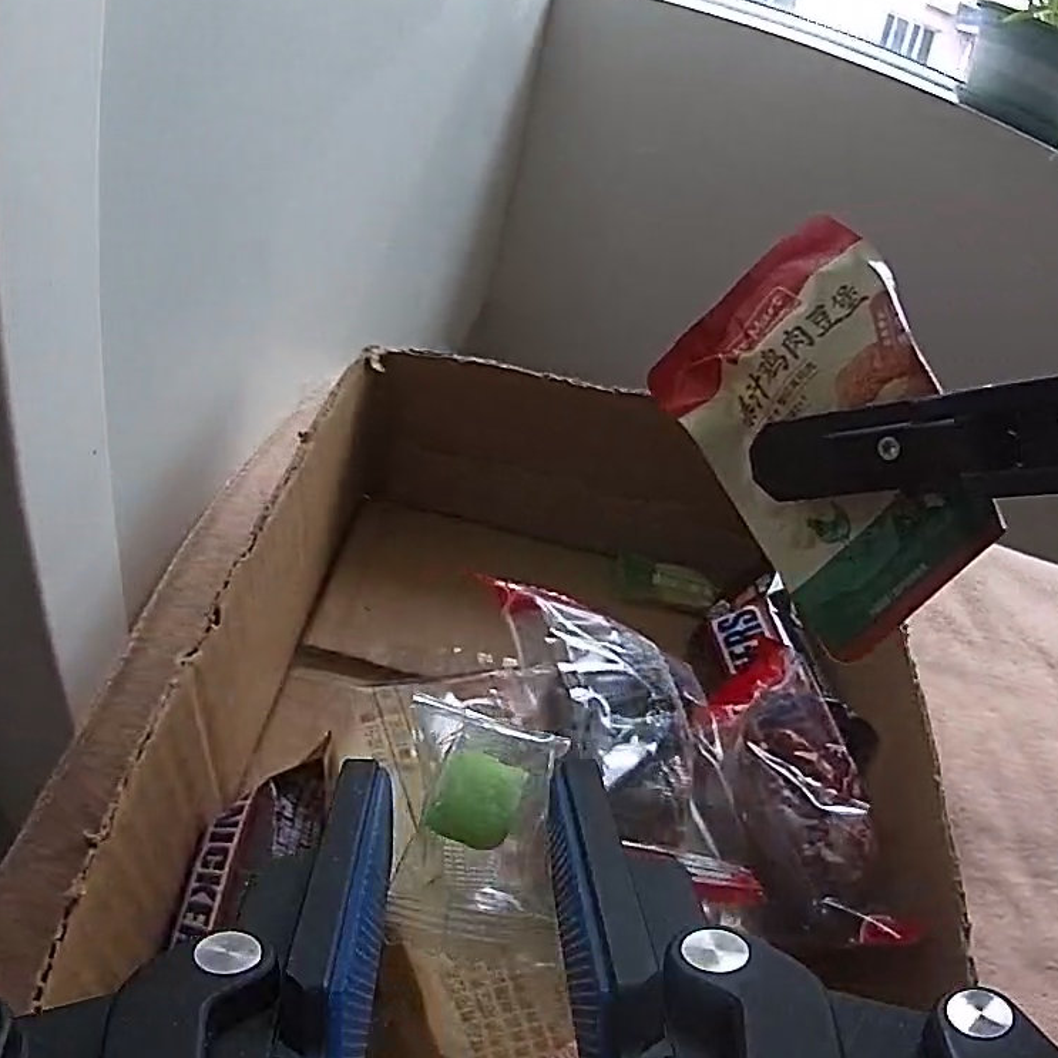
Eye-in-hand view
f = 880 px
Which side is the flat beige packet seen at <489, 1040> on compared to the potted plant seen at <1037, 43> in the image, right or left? left
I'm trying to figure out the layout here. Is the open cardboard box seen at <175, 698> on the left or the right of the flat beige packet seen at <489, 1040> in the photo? left
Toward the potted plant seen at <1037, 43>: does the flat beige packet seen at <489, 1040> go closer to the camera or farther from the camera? farther
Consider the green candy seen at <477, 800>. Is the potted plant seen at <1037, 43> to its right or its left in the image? right
